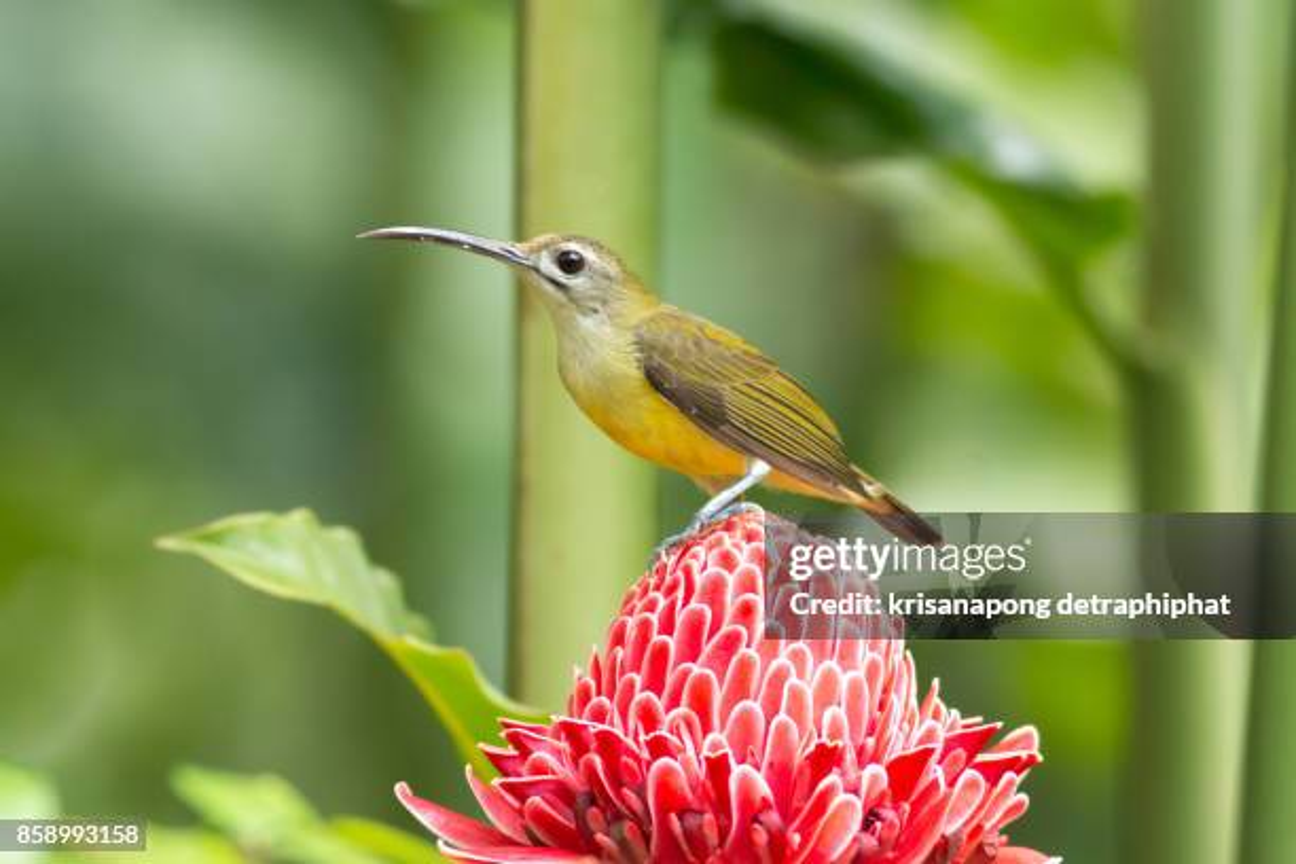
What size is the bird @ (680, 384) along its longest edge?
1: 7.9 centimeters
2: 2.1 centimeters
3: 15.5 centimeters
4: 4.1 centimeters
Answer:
3
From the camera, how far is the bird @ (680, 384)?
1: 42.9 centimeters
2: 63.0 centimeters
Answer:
2
